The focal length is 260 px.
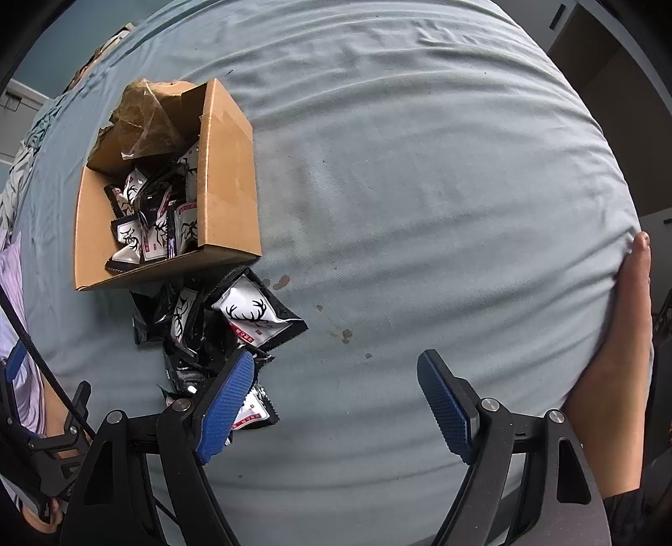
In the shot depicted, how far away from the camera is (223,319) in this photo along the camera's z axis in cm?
17.5

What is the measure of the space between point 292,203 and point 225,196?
56 millimetres

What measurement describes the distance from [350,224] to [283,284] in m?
0.062

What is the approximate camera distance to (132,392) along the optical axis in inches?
7.87

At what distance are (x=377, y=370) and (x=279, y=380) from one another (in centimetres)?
6.8

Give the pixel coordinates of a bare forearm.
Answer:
(613, 357)

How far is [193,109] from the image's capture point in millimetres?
141

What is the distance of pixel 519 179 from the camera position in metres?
0.150

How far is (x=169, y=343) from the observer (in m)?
0.186

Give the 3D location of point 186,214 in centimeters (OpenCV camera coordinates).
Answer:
(-10.2, -4.8, 16.4)

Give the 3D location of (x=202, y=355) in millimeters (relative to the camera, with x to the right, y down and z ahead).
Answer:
(-96, 56, 177)

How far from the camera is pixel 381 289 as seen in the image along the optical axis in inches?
6.56

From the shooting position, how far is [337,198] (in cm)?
17.5

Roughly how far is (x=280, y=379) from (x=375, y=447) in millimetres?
85

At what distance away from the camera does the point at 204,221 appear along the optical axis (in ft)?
0.375
